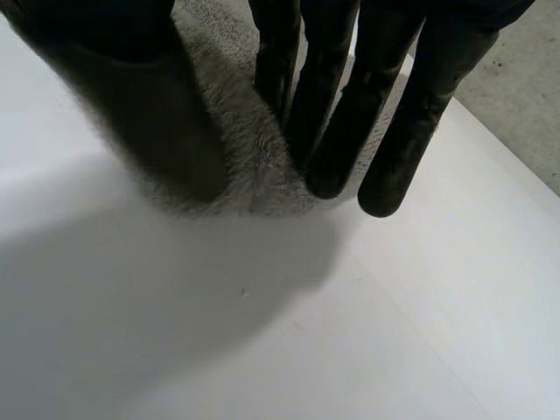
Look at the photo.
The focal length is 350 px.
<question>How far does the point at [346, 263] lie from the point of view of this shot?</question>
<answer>0.219 m</answer>
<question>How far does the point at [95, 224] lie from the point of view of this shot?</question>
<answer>0.165 m</answer>
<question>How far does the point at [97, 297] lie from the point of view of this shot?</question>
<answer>0.149 m</answer>
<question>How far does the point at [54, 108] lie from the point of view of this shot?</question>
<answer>0.191 m</answer>
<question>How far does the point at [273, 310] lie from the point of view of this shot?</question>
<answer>0.181 m</answer>
